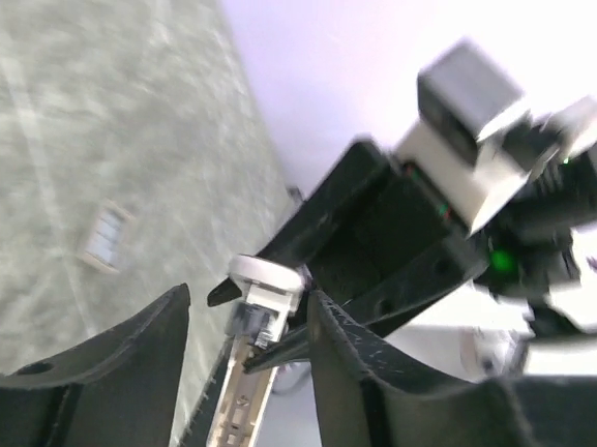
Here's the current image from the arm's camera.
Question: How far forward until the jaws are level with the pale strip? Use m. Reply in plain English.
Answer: Moving straight along its axis, the tool tip reaches the level of the pale strip after 0.139 meters.

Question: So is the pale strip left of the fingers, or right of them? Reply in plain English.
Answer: The side of the gripper that the pale strip is on is the left.

